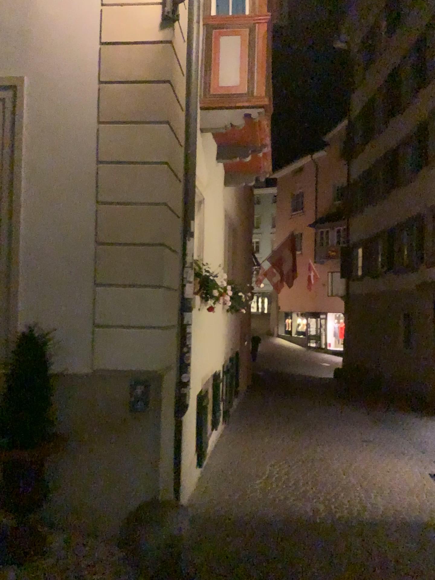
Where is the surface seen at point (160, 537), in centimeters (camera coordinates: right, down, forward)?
(-38, 173, 331)

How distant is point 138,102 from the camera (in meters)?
3.72

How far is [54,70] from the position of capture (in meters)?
3.82

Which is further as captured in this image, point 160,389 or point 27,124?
point 27,124

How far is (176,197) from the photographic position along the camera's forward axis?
145 inches

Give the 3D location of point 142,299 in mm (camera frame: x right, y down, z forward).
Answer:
(-558, 116, 3664)

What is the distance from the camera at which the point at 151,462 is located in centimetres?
355

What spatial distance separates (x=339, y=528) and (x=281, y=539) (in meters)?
0.63

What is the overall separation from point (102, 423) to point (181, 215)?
1.73 m

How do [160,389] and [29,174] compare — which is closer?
[160,389]

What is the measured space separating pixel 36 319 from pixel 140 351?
33.8 inches

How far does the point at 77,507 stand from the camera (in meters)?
3.59

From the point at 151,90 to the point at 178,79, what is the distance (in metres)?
0.38

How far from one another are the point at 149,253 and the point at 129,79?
137 centimetres

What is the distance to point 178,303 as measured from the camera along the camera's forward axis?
4.02 m

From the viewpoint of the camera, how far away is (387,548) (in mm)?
3949

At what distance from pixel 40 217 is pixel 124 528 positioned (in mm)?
2407

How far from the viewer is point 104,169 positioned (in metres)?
3.75

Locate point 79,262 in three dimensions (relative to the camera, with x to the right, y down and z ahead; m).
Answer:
(-1.06, -0.16, 3.74)

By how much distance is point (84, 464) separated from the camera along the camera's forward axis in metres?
3.60
